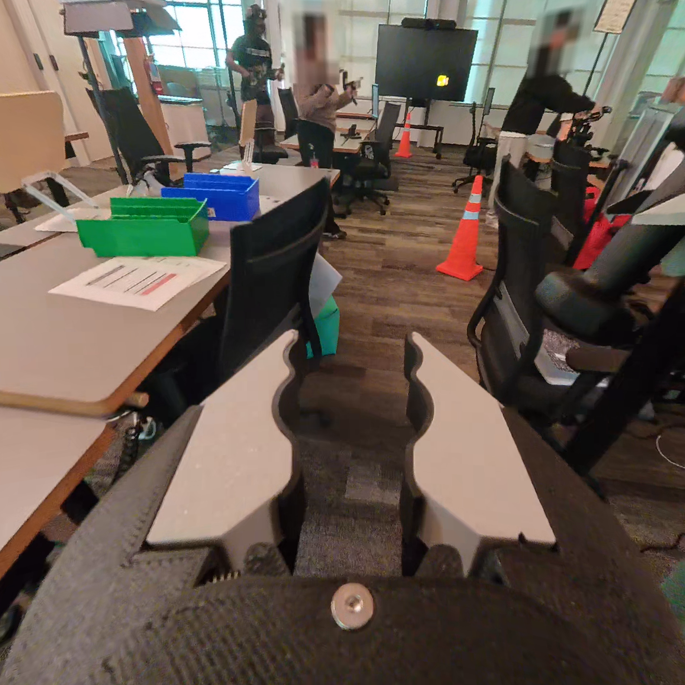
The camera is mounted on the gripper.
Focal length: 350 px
nearer of the spot at (x=619, y=424) and the spot at (x=124, y=285) - The spot at (x=619, y=424).
viewer distance to the spot at (x=406, y=286) - 2661 mm.
dist the spot at (x=406, y=286) to the spot at (x=59, y=512) - 2299 mm.
